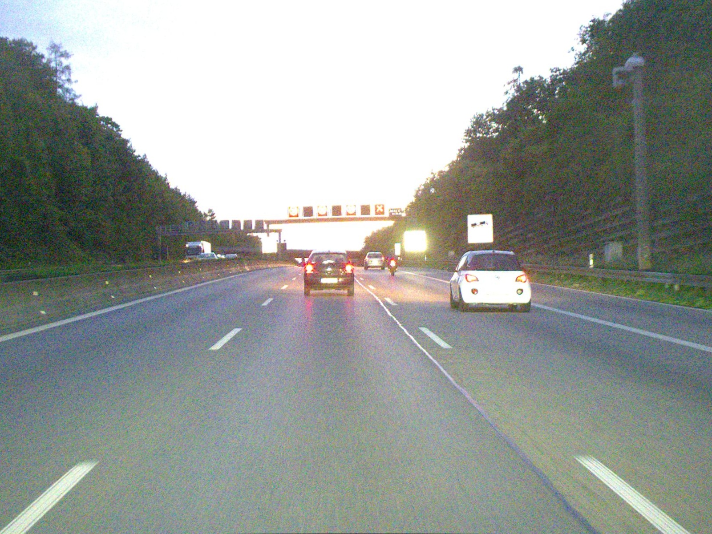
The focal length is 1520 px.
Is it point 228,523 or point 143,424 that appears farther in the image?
point 143,424

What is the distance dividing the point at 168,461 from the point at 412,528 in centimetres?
302

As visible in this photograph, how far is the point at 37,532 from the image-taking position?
813 cm

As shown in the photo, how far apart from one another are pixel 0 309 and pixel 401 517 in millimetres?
19835

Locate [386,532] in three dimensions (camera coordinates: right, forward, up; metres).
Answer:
(0.16, 8.11, -1.40)

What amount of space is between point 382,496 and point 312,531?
130 centimetres

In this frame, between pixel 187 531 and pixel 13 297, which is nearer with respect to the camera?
pixel 187 531

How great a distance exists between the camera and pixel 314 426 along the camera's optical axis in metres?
12.8

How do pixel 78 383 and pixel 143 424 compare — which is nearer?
pixel 143 424

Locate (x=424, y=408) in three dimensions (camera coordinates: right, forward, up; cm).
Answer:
(64, 1426, -132)

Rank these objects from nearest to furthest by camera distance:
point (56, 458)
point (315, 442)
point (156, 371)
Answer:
point (56, 458)
point (315, 442)
point (156, 371)

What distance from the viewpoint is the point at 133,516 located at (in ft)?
28.7

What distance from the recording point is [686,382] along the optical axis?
672 inches

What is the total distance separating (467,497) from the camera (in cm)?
934

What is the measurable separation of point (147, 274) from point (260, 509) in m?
40.4

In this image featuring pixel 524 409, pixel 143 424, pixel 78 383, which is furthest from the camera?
pixel 78 383

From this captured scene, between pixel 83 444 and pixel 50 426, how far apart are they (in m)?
1.30

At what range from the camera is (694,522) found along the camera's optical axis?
27.8 ft

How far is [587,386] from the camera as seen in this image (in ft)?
54.3

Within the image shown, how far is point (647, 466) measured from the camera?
34.8 ft

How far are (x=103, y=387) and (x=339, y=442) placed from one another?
5243 mm

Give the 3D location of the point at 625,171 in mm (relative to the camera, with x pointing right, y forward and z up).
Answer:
(13945, 79030, 4916)

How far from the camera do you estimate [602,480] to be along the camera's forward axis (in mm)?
9928
